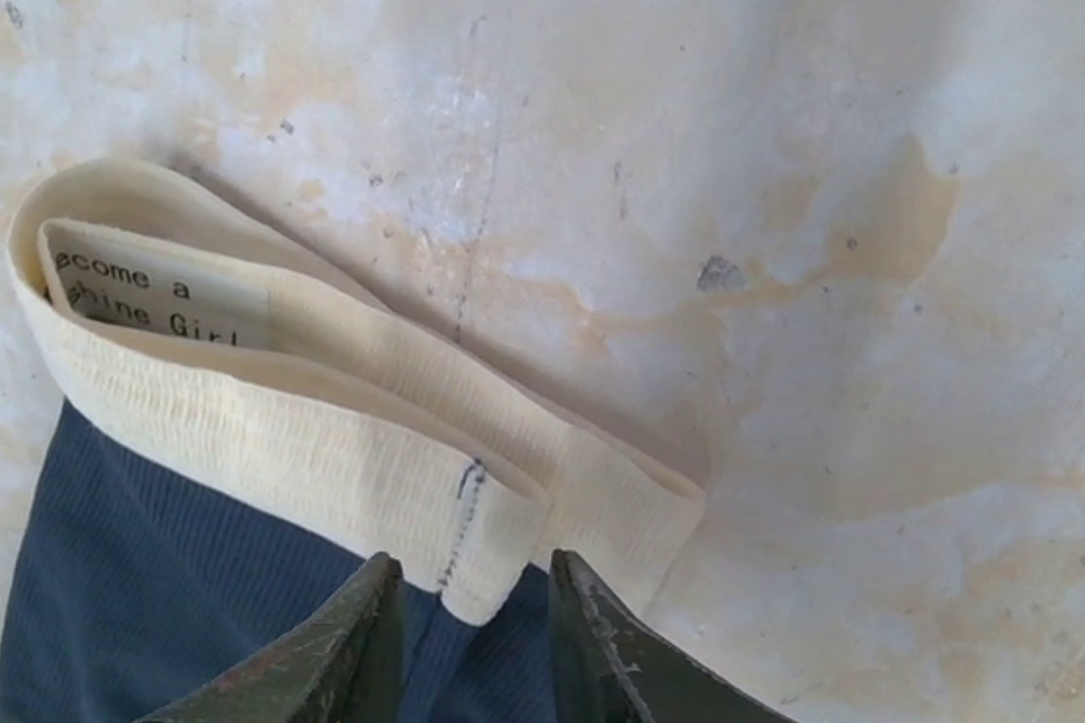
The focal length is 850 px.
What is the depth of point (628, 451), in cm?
15.5
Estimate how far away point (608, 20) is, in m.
0.13
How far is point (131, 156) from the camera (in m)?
0.19
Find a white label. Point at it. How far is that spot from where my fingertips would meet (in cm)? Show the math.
Where the fingertips would meet: pixel (477, 568), depth ≈ 14.9 cm
White label: pixel (139, 289), depth ≈ 17.1 cm
Forward = object depth - fingertip depth = 17.1 - 14.9 = 2.2 cm
Right of the fingertips ≈ -7.0 cm
Down from the fingertips ≈ -5.4 cm
Straight-line distance = sqrt(forward^2 + right^2 + down^2) = sqrt(2.2^2 + (-7.0)^2 + (-5.4)^2) = 9.1 cm
